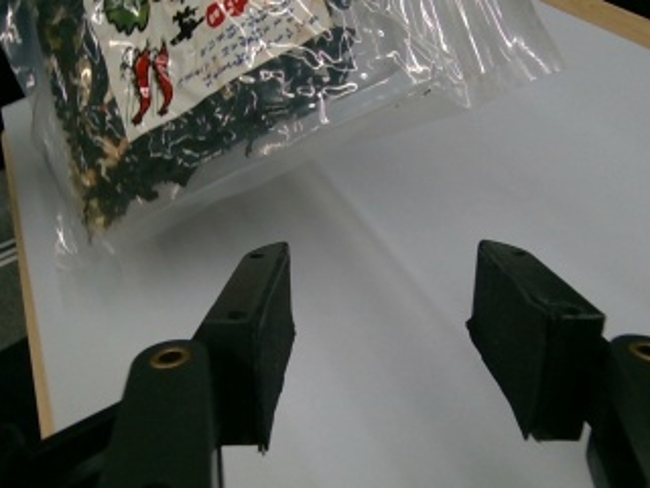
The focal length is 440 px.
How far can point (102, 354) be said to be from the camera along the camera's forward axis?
260 millimetres

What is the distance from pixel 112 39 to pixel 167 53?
0.111 ft

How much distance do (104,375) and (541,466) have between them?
0.753 feet

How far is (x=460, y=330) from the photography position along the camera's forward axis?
23.6cm

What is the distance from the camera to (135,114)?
224 mm

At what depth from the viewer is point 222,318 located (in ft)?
0.237

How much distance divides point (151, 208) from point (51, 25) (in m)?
0.118

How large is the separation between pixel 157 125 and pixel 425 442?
20.0cm

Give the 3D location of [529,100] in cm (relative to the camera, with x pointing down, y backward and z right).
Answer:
(-11.3, -34.1, 16.2)

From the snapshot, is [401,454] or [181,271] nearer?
[401,454]

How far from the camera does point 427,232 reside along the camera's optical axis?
0.278 m

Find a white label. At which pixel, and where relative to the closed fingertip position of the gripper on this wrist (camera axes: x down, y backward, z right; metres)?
[212, 39], offset (-0.103, -0.098, -0.067)

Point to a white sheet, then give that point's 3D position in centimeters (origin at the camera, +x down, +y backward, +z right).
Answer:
(567, 173), at (-4.7, -29.0, 16.4)

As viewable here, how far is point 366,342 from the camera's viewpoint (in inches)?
9.45

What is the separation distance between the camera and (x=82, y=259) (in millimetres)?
307

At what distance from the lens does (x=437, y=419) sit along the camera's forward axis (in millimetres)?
211

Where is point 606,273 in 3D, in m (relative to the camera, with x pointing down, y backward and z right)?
(0.017, -0.243, 0.160)

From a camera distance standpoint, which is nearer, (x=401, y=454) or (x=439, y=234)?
(x=401, y=454)

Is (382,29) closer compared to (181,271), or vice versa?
(382,29)
